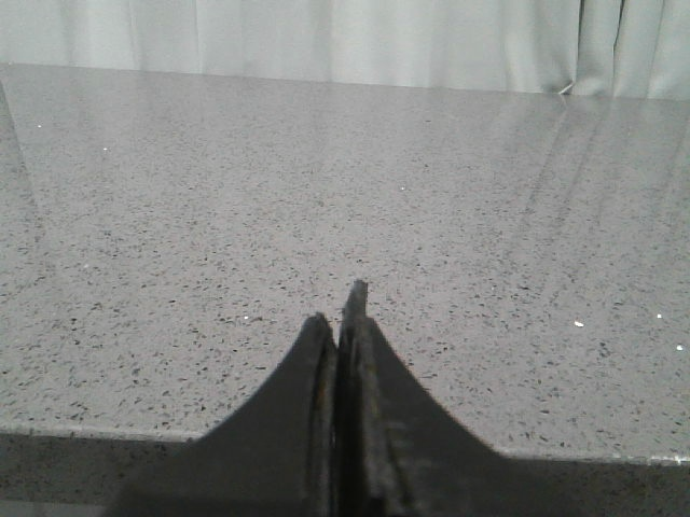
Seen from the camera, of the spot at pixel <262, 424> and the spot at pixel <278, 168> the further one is the spot at pixel <278, 168>.
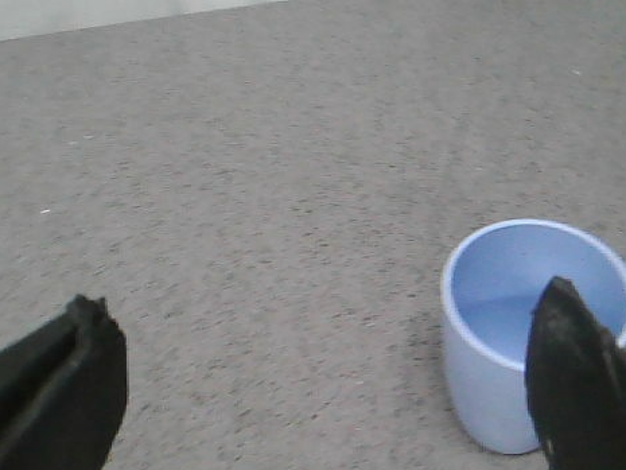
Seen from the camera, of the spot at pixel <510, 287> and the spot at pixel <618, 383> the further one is the spot at pixel <510, 287>.
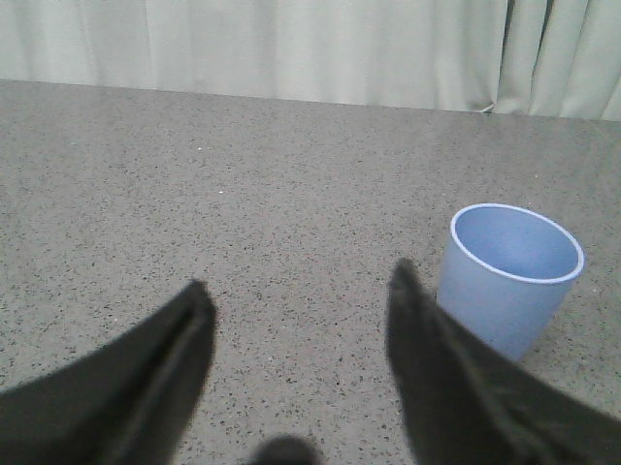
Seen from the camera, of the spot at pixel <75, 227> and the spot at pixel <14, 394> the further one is the spot at pixel <75, 227>.
